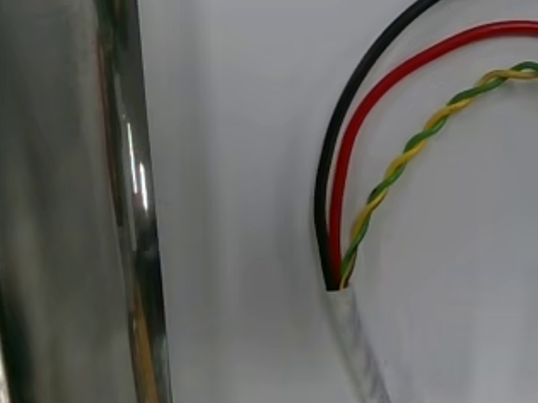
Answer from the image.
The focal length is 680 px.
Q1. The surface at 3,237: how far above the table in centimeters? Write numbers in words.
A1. three centimetres

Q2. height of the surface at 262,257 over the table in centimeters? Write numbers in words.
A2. zero centimetres

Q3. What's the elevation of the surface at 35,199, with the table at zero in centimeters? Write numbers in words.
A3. two centimetres

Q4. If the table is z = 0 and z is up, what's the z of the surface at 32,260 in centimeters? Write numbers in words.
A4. two centimetres

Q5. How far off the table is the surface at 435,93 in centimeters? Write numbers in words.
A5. zero centimetres

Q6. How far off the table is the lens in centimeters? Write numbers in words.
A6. eleven centimetres

